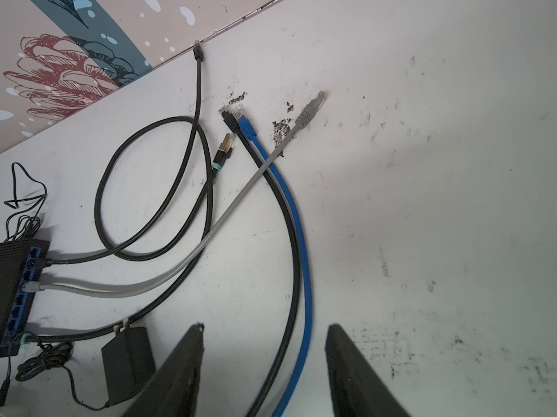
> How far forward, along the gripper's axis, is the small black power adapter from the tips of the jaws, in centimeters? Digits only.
7.9
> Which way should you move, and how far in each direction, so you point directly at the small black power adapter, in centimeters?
left: 12.5 and down: 13.6
